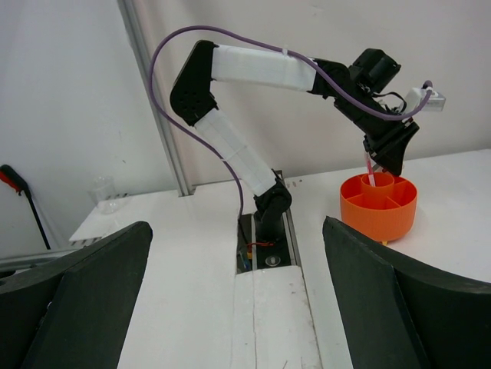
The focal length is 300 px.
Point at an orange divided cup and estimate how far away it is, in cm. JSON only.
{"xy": [380, 211], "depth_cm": 56.5}
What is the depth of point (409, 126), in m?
0.56
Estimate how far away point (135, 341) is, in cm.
51.1
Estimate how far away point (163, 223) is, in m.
0.82
